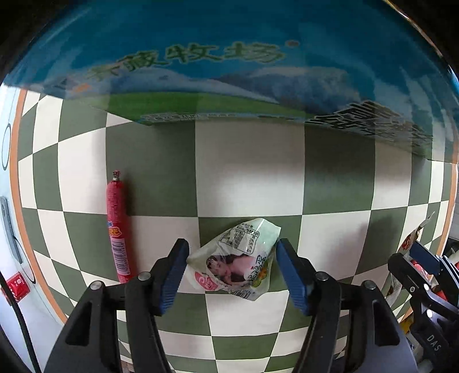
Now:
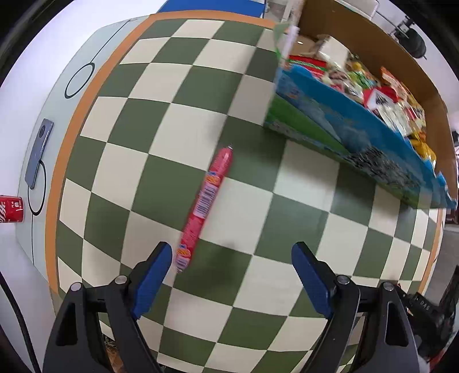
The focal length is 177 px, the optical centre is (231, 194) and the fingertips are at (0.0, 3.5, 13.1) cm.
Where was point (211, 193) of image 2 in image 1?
[120, 248]
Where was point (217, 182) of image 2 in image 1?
[118, 233]
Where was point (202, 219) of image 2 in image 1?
[128, 276]
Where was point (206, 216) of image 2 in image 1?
[129, 271]
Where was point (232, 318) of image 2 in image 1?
[216, 344]
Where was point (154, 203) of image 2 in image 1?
[89, 261]
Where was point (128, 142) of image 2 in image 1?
[48, 204]
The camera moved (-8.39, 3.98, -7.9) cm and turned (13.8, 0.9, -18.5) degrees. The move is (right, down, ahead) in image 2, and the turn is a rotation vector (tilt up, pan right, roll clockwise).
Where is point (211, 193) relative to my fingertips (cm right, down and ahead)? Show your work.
Match in image 1: (120, 248)
Lens distortion: too large to triangulate
Depth ~ 18.6 cm
Right of the camera = (x - centre x) * depth / focal length = (211 - 231) * 18.6 / 177 = -2.1 cm
Down from the camera = (y - centre y) * depth / focal length = (193 - 194) * 18.6 / 177 = -0.1 cm
Offset = (right, down, depth) - fingertips = (-2.1, -0.1, 18.6) - (0.0, 3.5, 13.1) = (-2.1, -3.6, 5.5) cm
Between the fingers? no
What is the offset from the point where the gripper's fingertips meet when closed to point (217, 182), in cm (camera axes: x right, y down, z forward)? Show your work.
Match in image 1: (118, 233)
Lens distortion: too large to triangulate
Depth ~ 18.5 cm
Right of the camera = (x - centre x) * depth / focal length = (217 - 231) * 18.5 / 177 = -1.5 cm
Down from the camera = (y - centre y) * depth / focal length = (182 - 194) * 18.5 / 177 = -1.3 cm
Offset = (right, down, depth) - fingertips = (-1.5, -1.3, 18.5) - (0.0, 3.5, 13.1) = (-1.5, -4.8, 5.4) cm
Between the fingers? no
